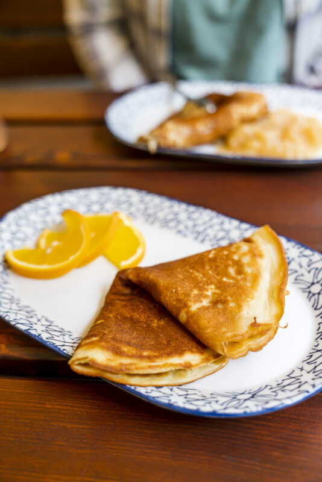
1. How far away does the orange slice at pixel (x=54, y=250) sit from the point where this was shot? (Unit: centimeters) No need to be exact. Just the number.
57
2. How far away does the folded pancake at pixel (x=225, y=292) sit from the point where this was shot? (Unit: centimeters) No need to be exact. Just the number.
49
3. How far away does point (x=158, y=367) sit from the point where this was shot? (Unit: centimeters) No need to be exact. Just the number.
44
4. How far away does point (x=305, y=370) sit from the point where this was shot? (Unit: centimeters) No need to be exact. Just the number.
44
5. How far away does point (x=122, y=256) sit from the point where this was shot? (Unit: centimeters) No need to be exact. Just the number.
56
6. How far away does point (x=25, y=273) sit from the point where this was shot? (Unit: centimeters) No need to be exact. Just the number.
55
